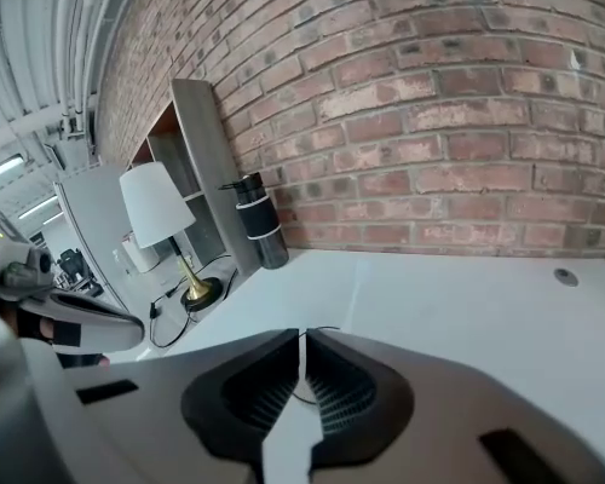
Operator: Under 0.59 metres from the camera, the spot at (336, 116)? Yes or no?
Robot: yes
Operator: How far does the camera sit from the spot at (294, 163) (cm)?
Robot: 43.1 centimetres
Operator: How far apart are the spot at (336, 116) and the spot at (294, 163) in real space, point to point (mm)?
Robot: 150 millimetres
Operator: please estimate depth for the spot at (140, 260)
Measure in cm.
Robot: 77.7 centimetres
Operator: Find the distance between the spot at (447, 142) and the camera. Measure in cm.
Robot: 25.3 centimetres
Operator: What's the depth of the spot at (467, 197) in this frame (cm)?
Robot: 27.6 centimetres
